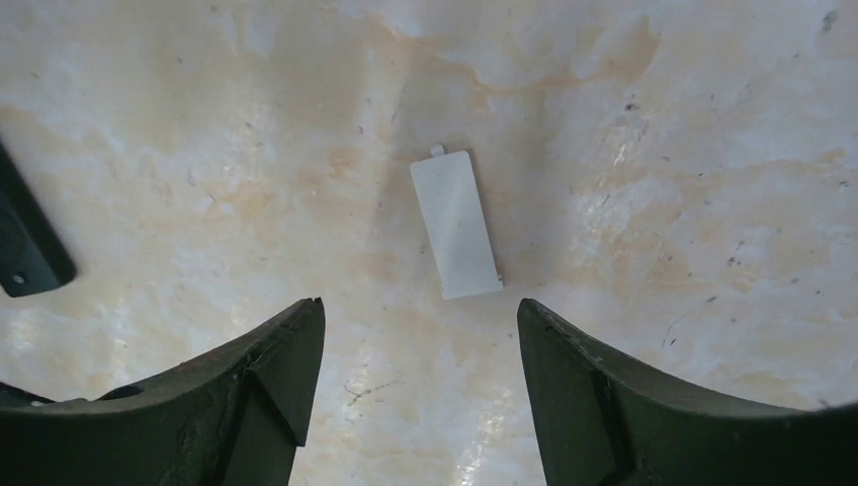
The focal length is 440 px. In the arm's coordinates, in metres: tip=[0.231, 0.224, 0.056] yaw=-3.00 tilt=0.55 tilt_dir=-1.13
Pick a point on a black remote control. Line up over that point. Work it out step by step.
Black remote control: pixel (36, 265)
Spot straight below the gripper: (436, 260)
Error right in the picture ≈ -0.197 m
Error up in the picture ≈ -0.013 m
Picture right, in the arm's axes = (cos(yaw), sin(yaw)) = (cos(-3.00), sin(-3.00)) = (-0.990, -0.141)
Picture up, in the arm's axes = (-sin(yaw), cos(yaw)) = (0.141, -0.990)
Move = error right × picture right + error up × picture up = -0.197 × (-0.990, -0.141) + (-0.013) × (0.141, -0.990) = (0.193, 0.041) m
New position = tip + move = (0.231, 0.224) + (0.193, 0.041) = (0.424, 0.265) m
Length of the move = √(0.193² + 0.041²) = 0.197 m
Already lined up (within 0.02 m)? 0.197 ≥ 0.02, so no
